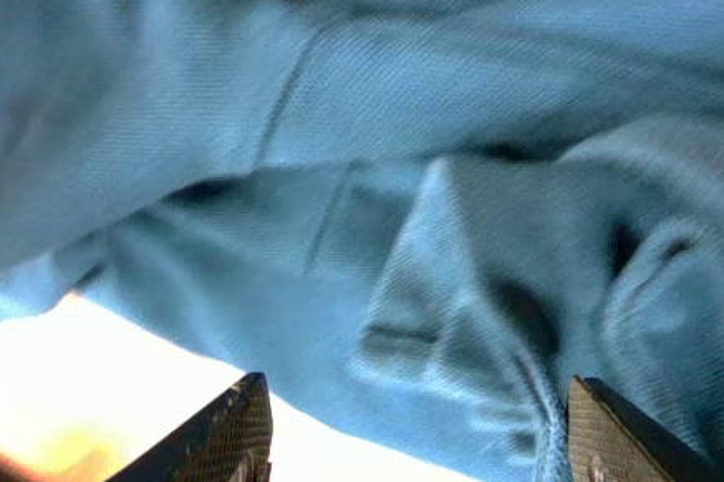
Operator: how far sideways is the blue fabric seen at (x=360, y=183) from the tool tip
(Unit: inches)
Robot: left by 0.8
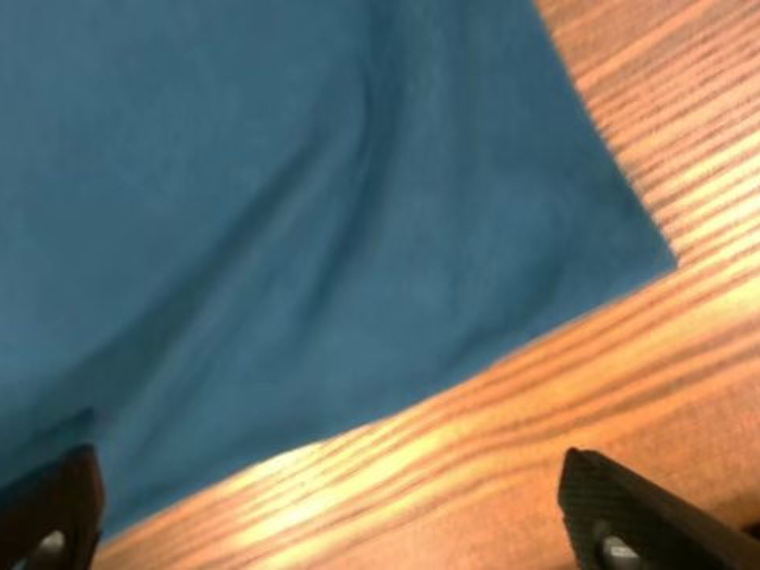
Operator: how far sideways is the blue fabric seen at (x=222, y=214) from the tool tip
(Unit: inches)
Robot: left by 2.0
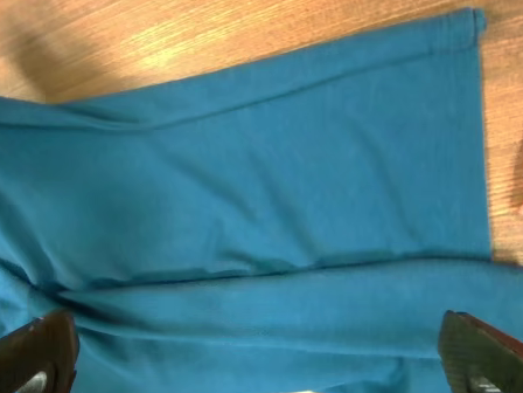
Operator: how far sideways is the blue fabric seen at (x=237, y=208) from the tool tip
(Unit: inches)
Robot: left by 1.1
